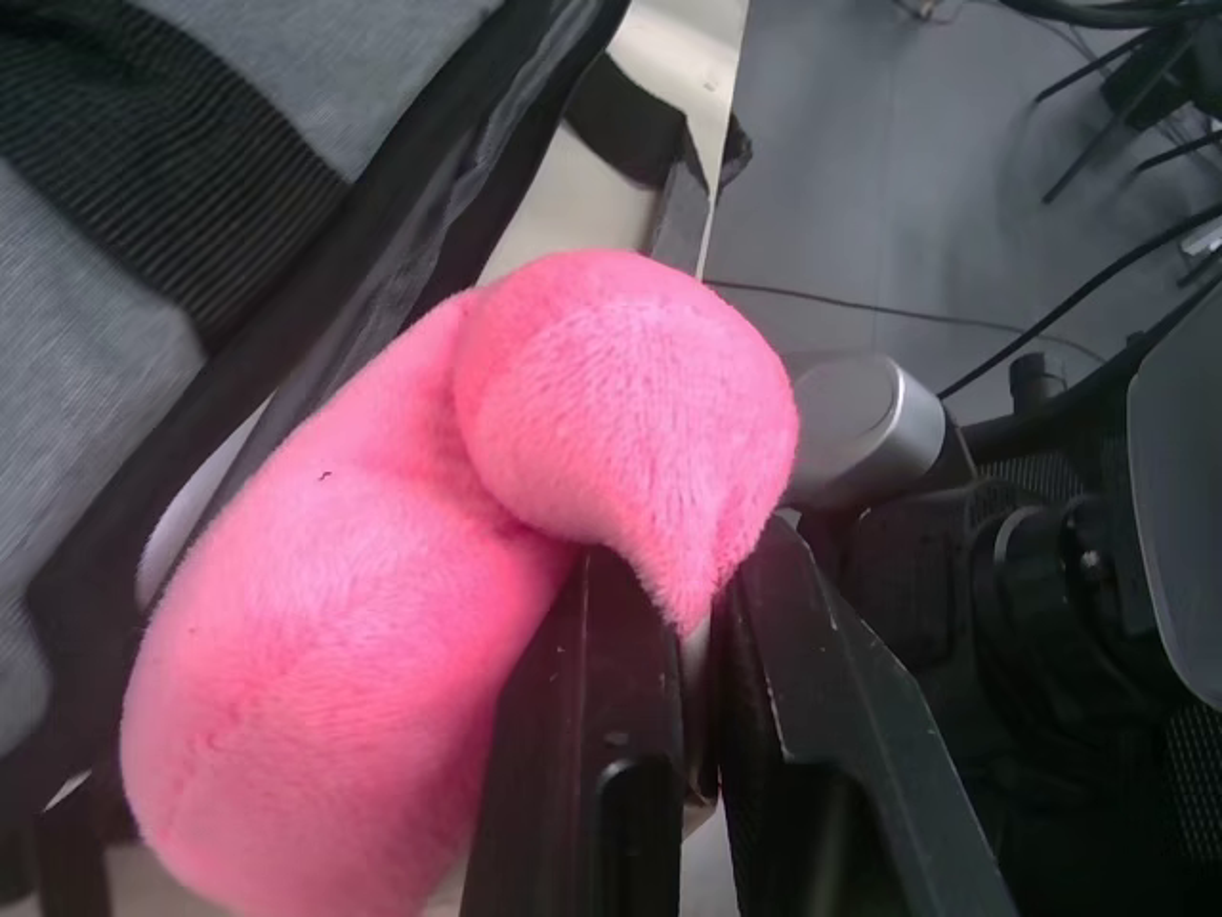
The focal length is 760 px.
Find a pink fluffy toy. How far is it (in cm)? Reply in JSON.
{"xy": [337, 639], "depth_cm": 7.1}
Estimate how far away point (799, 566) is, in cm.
7.5
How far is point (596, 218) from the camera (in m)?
0.210
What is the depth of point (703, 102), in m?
0.260
